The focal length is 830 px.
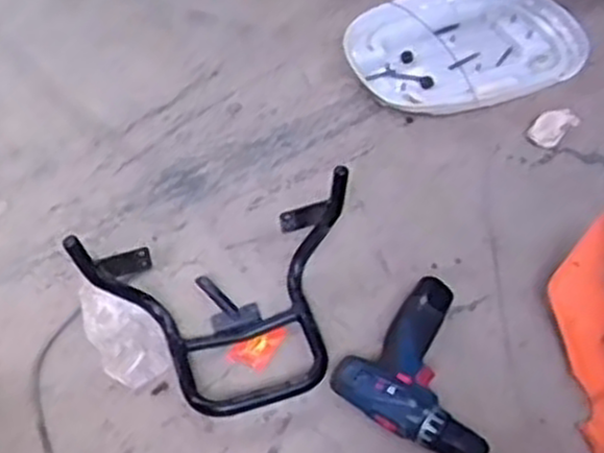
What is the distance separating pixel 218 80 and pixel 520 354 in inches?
26.40

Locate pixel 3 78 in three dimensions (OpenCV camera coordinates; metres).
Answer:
(-0.504, -0.249, 1.388)

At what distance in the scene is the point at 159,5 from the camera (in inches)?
58.72

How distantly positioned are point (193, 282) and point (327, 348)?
0.201m

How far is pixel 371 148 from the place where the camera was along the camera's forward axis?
121.4 cm

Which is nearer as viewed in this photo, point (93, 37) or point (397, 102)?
point (397, 102)

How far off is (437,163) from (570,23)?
39.8 cm

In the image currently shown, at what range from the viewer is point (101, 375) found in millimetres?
982

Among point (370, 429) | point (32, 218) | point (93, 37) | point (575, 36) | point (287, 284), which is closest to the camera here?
point (370, 429)

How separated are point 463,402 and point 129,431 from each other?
0.378 metres

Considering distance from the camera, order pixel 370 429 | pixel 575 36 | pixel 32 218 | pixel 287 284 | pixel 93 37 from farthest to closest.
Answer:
pixel 93 37, pixel 575 36, pixel 32 218, pixel 287 284, pixel 370 429

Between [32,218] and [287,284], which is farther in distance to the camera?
[32,218]

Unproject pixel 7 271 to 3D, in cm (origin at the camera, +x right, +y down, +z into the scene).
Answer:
(-39.6, 6.1, 110.8)

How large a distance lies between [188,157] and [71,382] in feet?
1.290

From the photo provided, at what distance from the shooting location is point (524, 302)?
103.0 cm

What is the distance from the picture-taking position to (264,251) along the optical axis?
43.73 inches

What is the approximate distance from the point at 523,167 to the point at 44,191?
69.4 cm

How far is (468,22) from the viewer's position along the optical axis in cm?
142.9

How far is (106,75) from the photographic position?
4.804 ft

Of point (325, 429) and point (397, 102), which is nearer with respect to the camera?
point (325, 429)

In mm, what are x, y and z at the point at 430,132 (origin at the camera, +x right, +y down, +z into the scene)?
(189, -139, 1236)

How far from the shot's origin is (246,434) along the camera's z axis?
0.940 meters

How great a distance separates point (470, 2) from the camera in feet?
4.697
